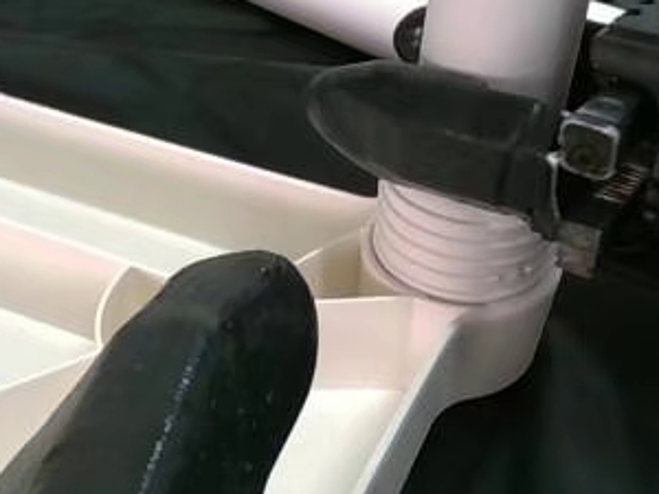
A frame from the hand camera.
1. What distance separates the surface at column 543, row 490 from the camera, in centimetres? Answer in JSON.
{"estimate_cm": 21.5}
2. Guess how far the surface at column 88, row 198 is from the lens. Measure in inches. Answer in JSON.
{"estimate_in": 10.7}
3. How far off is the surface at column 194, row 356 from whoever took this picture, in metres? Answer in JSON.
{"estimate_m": 0.072}
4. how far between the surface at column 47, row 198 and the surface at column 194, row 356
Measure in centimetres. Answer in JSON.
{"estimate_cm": 21.9}
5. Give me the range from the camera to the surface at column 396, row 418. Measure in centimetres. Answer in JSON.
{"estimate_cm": 18.8}
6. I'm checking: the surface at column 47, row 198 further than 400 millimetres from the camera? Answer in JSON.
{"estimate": false}
